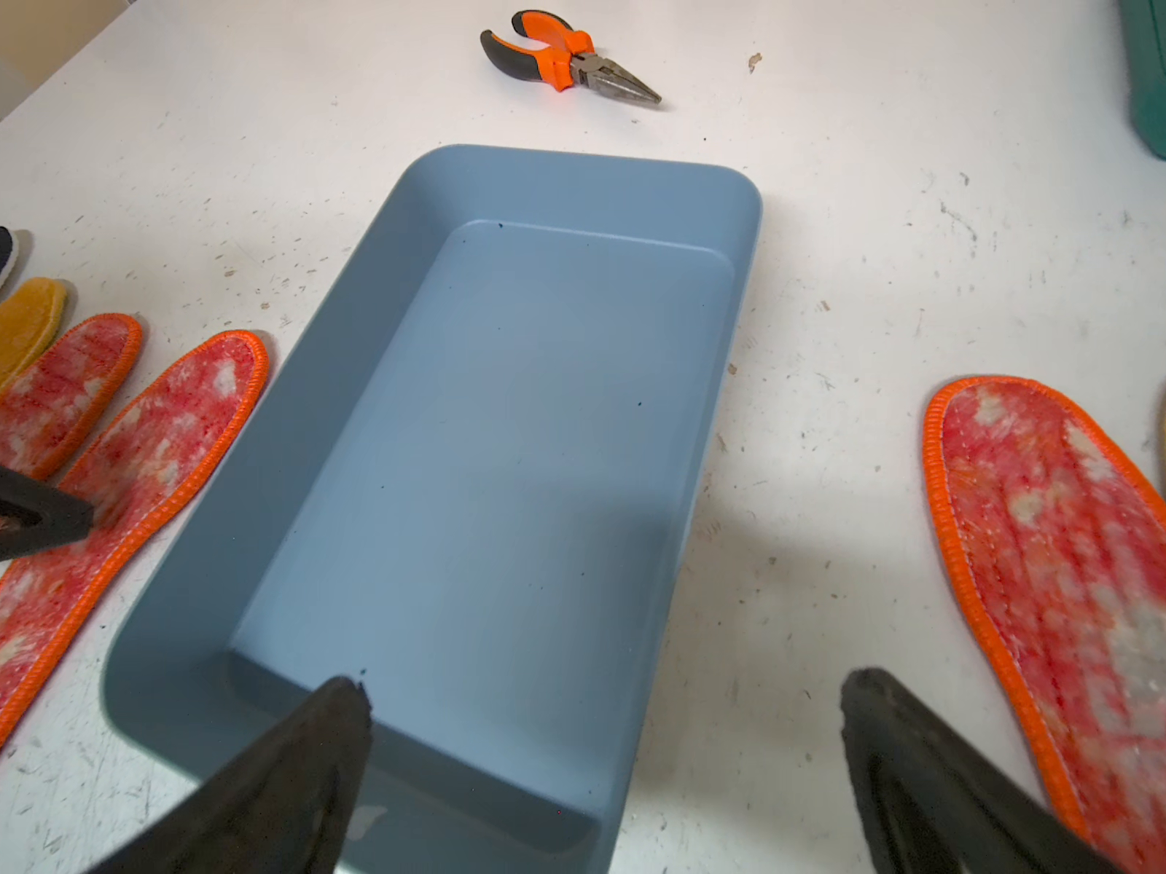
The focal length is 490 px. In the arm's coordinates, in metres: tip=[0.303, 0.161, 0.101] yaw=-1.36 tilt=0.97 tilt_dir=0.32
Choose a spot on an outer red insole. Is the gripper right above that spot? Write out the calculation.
Outer red insole: at (28, 429)
Going straight down, the gripper lands at: (635, 712)
Error right in the image ~ -0.334 m
Error up in the image ~ 0.126 m
Image right, in the arm's axes = (cos(yaw), sin(yaw)) = (cos(-1.36), sin(-1.36)) = (0.209, -0.978)
Image up, in the arm's axes = (-sin(yaw), cos(yaw)) = (0.978, 0.209)
Move = error right * image right + error up * image up = -0.334 * (0.209, -0.978) + 0.126 * (0.978, 0.209) = (0.053, 0.353) m
Goal = tip + move = (0.303, 0.161) + (0.053, 0.353) = (0.356, 0.514) m
Distance to move = sqrt(0.053**2 + 0.353**2) = 0.357 m
Lined up (within 0.02 m)? 0.357 >= 0.02, so no
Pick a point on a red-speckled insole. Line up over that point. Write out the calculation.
Red-speckled insole: at (155, 453)
Going straight down, the gripper lands at: (635, 712)
Error right in the image ~ -0.244 m
Error up in the image ~ 0.106 m
Image right, in the arm's axes = (cos(yaw), sin(yaw)) = (cos(-1.36), sin(-1.36)) = (0.209, -0.978)
Image up, in the arm's axes = (-sin(yaw), cos(yaw)) = (0.978, 0.209)
Move = error right * image right + error up * image up = -0.244 * (0.209, -0.978) + 0.106 * (0.978, 0.209) = (0.053, 0.261) m
Goal = tip + move = (0.303, 0.161) + (0.053, 0.261) = (0.356, 0.422) m
Distance to move = sqrt(0.053**2 + 0.261**2) = 0.266 m
Lined up to begin with (within 0.02 m)? 0.266 >= 0.02, so no
